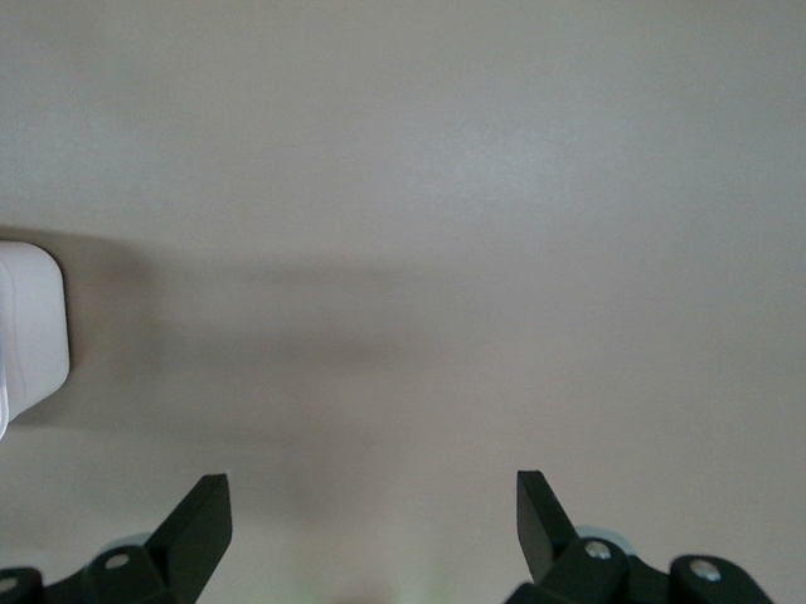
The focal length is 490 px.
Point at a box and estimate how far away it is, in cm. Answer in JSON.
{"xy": [25, 329], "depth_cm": 51.8}
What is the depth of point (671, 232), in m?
0.572
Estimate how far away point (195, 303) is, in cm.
60.6
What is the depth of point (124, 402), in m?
0.634
